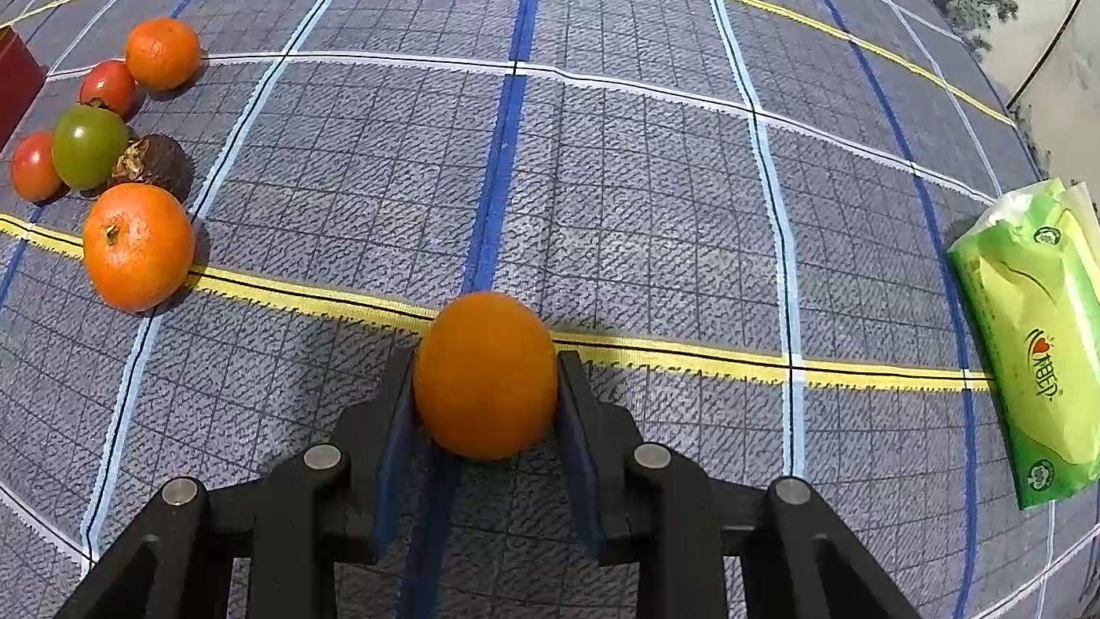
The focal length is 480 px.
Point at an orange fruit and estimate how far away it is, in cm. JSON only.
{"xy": [484, 377], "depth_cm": 9.8}
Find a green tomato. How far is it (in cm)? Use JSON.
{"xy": [91, 136], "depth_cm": 14.1}
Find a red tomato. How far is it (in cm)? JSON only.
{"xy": [108, 83], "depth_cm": 16.1}
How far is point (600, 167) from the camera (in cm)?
16.2
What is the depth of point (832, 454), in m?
0.110
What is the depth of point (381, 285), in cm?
14.0
